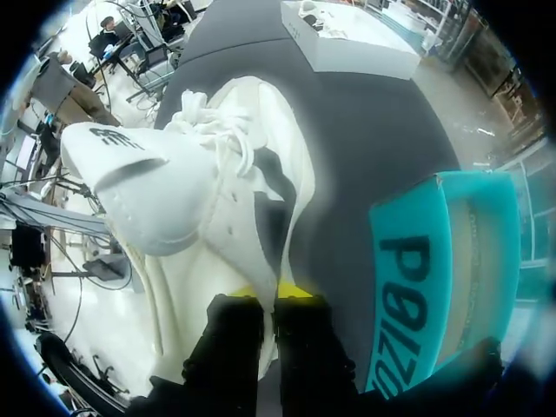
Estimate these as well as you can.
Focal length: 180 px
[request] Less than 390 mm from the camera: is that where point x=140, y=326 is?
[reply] No
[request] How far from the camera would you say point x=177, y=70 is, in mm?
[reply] ~380 mm
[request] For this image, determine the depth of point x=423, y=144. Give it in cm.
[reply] ~26.6 cm
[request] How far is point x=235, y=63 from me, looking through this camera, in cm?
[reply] ~35.0 cm
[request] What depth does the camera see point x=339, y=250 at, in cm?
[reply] ~25.3 cm
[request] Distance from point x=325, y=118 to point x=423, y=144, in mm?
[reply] ~223 mm
